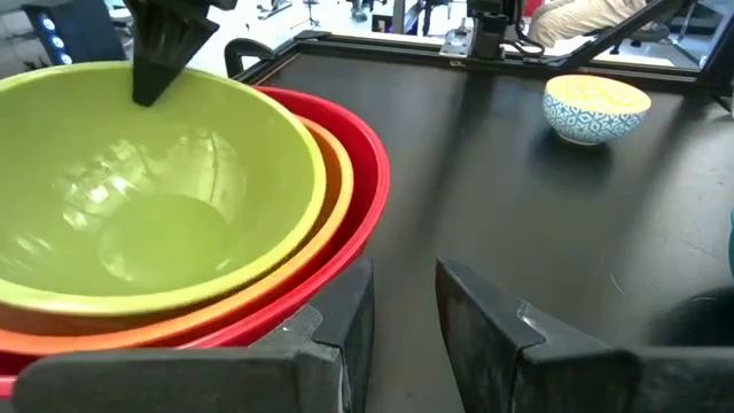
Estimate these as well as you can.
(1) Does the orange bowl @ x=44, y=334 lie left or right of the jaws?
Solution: Left!
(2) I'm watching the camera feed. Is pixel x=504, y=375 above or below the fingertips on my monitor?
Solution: Pixel x=504, y=375 appears below the fingertips in the photo.
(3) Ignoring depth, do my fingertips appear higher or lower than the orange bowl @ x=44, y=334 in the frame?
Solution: The fingertips are higher in the frame.
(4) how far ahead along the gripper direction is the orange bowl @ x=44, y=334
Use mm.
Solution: 15 mm along the approach axis.
